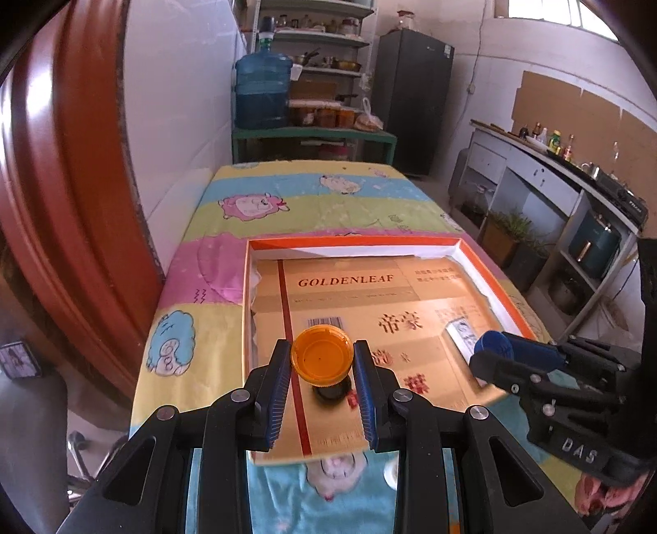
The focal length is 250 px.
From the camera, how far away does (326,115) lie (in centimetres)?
105.7

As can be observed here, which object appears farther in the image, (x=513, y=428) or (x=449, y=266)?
(x=449, y=266)

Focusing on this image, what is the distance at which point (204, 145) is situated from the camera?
47.6 cm

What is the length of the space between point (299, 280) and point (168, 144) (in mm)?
269

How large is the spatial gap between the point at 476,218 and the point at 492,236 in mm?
227

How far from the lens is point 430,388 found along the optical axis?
0.199 m

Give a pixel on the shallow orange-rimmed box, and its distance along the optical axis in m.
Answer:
(352, 242), 0.309 m

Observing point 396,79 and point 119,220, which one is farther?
point 396,79

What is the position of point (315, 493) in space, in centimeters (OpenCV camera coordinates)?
(-0.6, 14.8, 13.1)

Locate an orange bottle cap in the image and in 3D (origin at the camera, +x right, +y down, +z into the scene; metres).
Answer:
(321,355), at (-0.001, 0.037, 0.123)

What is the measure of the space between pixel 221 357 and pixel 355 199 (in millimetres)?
380

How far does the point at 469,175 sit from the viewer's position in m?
1.397

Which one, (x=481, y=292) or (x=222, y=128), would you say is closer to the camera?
(x=481, y=292)

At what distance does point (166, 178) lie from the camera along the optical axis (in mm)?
274

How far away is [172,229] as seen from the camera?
1.003ft

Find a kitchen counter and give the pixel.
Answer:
[554, 164]

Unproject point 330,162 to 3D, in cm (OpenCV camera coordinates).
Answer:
(1.8, -32.4, 64.1)

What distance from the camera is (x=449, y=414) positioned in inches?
2.80

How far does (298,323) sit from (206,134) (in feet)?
1.723

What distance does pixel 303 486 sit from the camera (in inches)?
5.28
